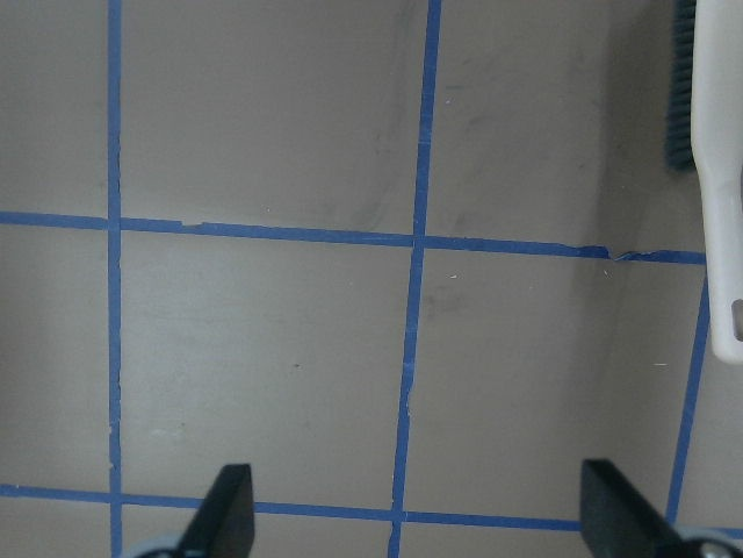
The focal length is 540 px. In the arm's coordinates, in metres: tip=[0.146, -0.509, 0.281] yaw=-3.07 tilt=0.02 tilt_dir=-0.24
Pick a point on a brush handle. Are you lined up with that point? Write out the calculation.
Brush handle: pixel (718, 23)
Where the gripper would land: (395, 319)
Offset right in the image ~ 0.213 m
Offset up in the image ~ 0.206 m
Image right, in the arm's axes = (cos(yaw), sin(yaw)) = (cos(-3.07), sin(-3.07)) = (-0.997, -0.072)
Image up, in the arm's axes = (-sin(yaw), cos(yaw)) = (0.072, -0.997)
Move = offset right * image right + offset up * image up = 0.213 * (-0.997, -0.072) + 0.206 * (0.072, -0.997) = (-0.198, -0.221) m
Goal = tip + move = (0.146, -0.509) + (-0.198, -0.221) = (-0.052, -0.730) m
Distance to move = sqrt((-0.198)**2 + (-0.221)**2) = 0.297 m
Lined up (within 0.02 m)? 0.297 >= 0.02, so no
